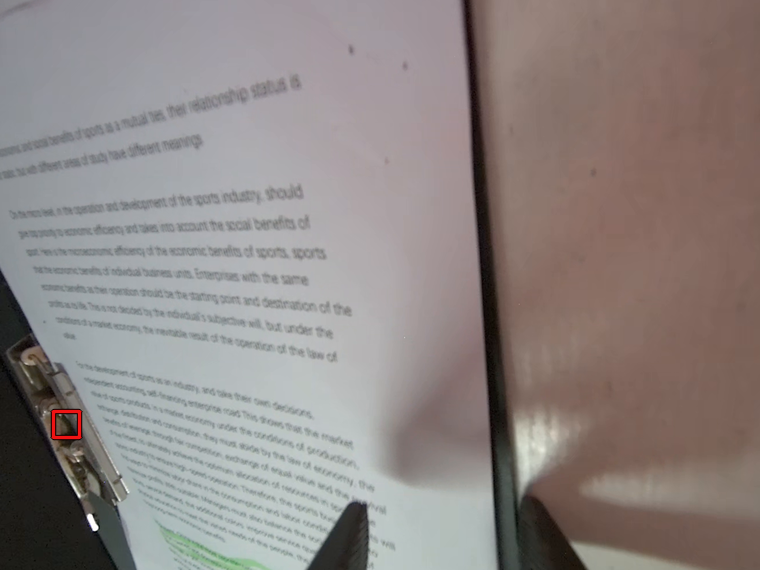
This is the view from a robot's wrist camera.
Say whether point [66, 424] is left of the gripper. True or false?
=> true
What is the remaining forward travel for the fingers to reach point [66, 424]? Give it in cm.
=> roughly 8.6 centimeters
